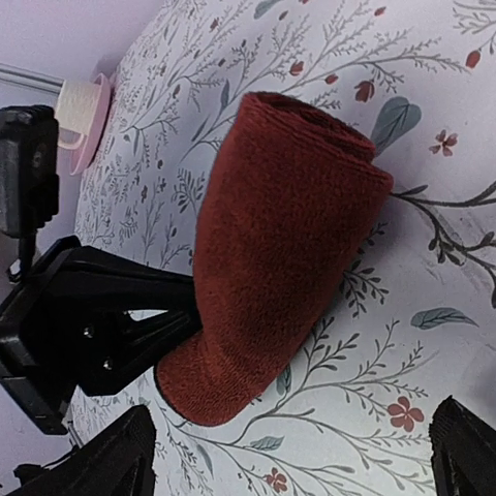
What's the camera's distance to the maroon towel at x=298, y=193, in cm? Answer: Roughly 10.3 centimeters.
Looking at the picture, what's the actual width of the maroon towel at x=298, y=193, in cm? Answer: I'd estimate 5.4 centimeters.
